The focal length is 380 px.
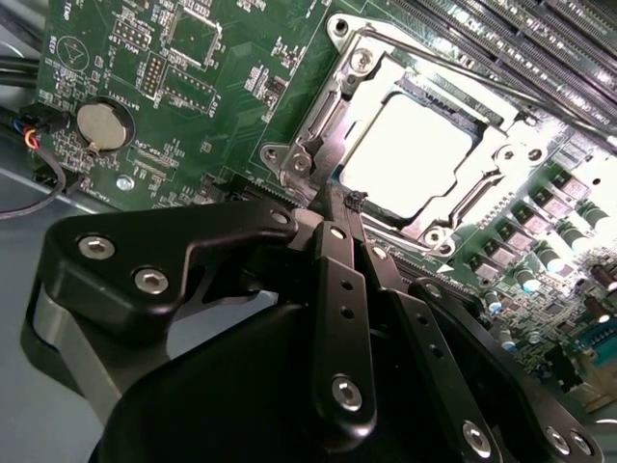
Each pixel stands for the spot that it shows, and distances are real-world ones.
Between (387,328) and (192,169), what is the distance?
11.5 centimetres

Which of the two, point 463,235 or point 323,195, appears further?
point 463,235

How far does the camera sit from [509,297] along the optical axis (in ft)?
0.650

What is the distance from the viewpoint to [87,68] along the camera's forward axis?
0.148 meters

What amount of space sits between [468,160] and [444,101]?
0.084ft

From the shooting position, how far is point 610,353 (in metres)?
0.201

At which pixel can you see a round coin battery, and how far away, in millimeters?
[102, 126], 155 millimeters

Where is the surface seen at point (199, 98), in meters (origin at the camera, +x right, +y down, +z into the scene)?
(-0.043, -0.052, 0.152)

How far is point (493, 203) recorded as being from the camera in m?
0.169

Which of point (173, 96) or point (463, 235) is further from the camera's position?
point (463, 235)

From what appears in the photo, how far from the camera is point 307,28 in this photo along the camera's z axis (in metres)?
0.137

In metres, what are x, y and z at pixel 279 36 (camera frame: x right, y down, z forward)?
(-0.010, -0.071, 0.138)

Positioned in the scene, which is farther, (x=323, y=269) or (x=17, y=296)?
(x=17, y=296)

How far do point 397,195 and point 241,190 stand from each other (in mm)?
68

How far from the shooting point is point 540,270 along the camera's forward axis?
18.7 cm

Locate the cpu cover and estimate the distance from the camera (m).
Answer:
(333,101), 0.144 m

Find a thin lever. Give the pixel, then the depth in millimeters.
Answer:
(453, 70), 139 millimeters

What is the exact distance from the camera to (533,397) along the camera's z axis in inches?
3.35

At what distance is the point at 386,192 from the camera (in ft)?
0.528

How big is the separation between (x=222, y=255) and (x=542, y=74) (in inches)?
5.14
